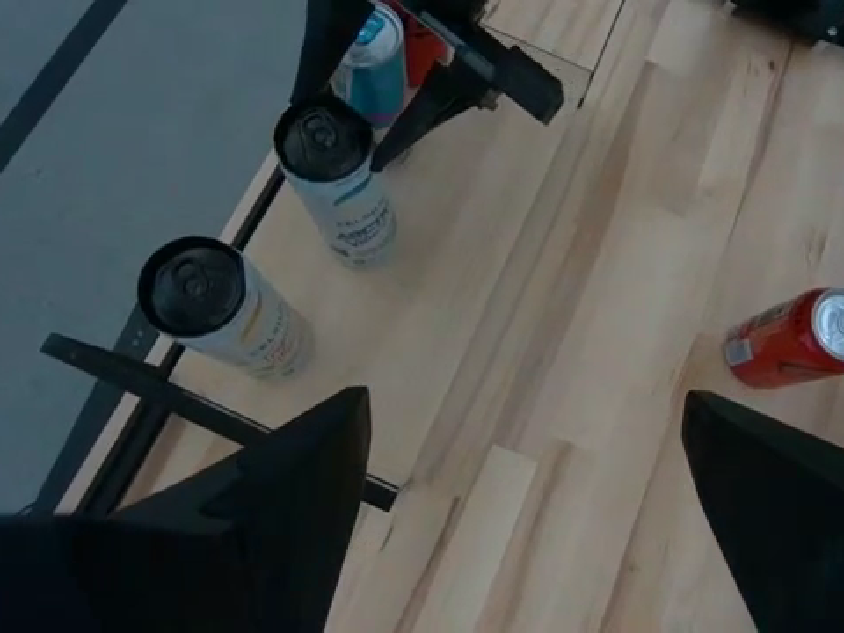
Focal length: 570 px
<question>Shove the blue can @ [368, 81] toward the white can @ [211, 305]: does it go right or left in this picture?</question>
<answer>left</answer>
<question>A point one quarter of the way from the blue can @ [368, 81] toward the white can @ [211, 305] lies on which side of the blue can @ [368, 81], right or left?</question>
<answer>left</answer>
